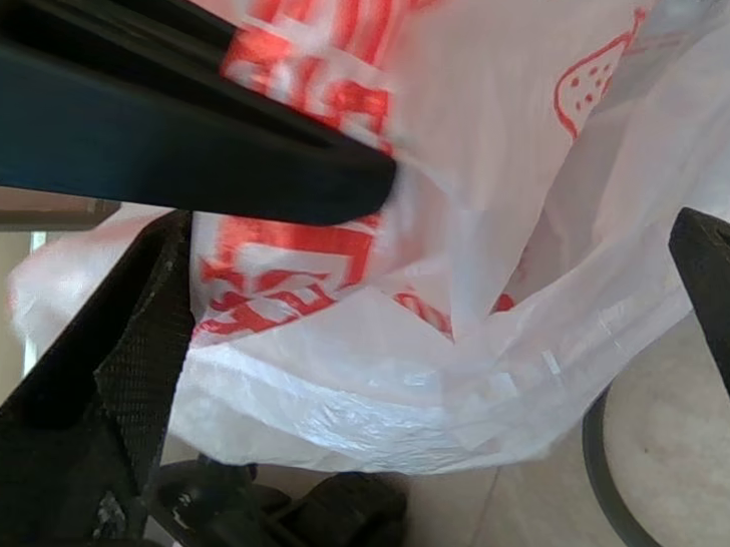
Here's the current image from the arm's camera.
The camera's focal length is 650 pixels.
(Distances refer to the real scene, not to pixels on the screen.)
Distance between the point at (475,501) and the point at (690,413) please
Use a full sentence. Going straight from the point at (475,501) to the point at (690,413) covers 20.9 cm.
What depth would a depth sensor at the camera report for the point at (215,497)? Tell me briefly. The depth of the point at (215,497) is 54.4 cm.
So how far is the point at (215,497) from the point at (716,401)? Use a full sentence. The distance from the point at (215,497) to the point at (716,401) is 40.5 cm.
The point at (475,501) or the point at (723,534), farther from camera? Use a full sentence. In terms of distance to the camera, between the point at (475,501) and the point at (723,534) the larger belongs to the point at (475,501).
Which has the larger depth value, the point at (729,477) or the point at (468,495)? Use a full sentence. Measured from the camera, the farther of the point at (729,477) and the point at (468,495) is the point at (468,495).
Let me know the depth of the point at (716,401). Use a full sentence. The camera is separated from the point at (716,401) by 47.0 cm.
